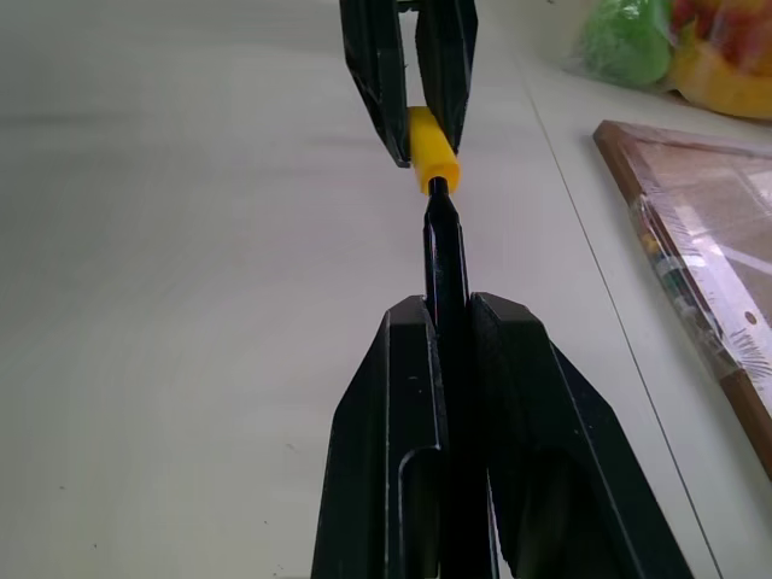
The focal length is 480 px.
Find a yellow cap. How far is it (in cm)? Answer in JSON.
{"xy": [432, 156], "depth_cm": 12.6}
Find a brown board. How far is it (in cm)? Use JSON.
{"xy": [697, 192], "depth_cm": 36.0}
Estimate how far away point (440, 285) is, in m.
0.096
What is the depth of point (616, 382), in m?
0.265
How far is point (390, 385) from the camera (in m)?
0.065
